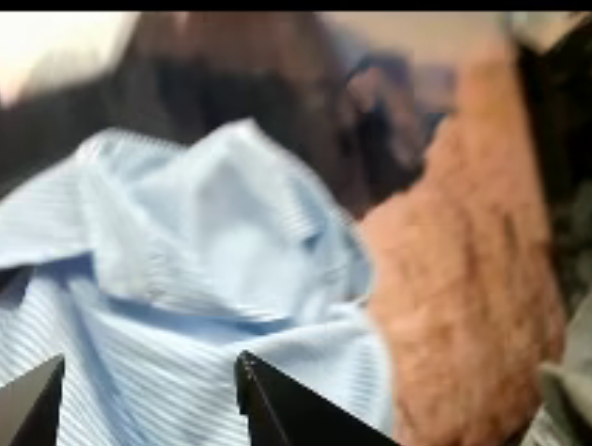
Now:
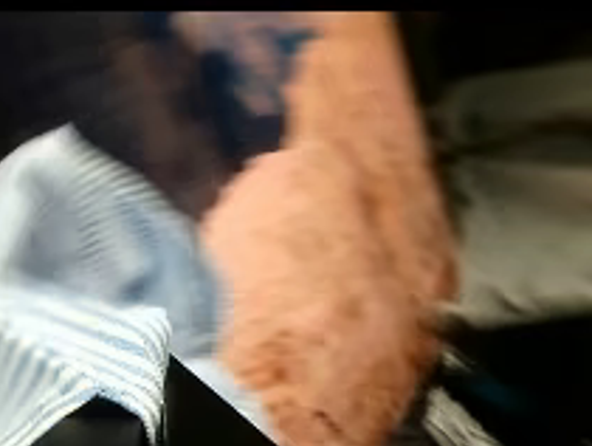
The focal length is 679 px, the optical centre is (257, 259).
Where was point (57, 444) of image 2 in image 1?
on the gripper
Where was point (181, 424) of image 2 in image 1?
on the gripper
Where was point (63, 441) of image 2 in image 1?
on the gripper
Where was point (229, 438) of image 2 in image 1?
on the gripper
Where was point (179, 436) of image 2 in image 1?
on the gripper
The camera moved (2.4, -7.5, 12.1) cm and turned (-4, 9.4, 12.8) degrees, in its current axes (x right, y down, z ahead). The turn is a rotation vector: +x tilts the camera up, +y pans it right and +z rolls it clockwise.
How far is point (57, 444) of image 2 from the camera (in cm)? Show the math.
Same point in image 1: it moves with the camera, so can't triangulate
Depth ≈ 11.0 cm
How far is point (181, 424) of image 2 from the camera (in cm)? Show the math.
Same point in image 1: it moves with the camera, so can't triangulate
Depth ≈ 12.1 cm
